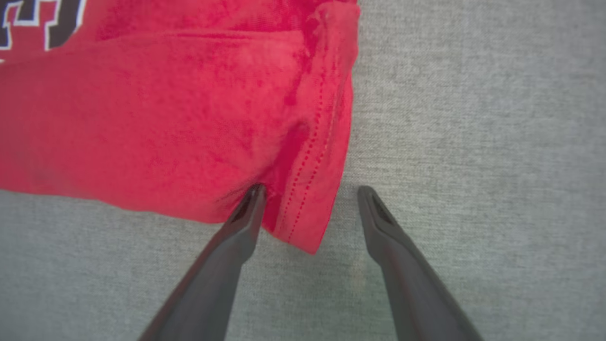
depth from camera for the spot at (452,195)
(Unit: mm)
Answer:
approximately 100 millimeters
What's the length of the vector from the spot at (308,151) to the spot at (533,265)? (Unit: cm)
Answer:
approximately 11.2 centimeters
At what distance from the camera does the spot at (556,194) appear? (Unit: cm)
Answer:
approximately 9.5 centimeters
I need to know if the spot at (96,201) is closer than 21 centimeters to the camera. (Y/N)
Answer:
Y
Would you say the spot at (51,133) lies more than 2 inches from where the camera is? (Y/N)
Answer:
Y
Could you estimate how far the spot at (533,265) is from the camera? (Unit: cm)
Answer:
approximately 9.7 centimeters
